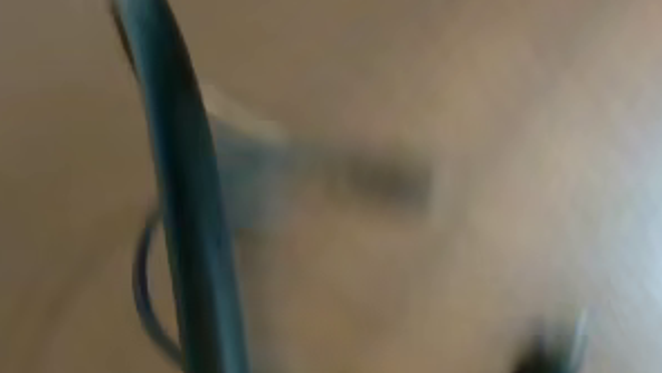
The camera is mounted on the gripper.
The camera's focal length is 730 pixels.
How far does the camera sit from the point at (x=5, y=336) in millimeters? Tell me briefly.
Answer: 301 millimetres.
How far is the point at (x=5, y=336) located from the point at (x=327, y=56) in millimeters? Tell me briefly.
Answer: Best guess: 193 millimetres.
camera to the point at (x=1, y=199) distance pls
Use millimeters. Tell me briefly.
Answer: 318 millimetres or so.
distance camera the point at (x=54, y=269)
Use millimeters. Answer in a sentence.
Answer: It's about 311 millimetres away.
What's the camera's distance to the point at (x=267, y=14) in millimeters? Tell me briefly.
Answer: 350 millimetres, roughly.
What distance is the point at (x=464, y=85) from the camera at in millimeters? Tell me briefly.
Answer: Approximately 345 millimetres.
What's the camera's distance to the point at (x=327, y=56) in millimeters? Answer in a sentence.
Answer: It's 345 millimetres away.
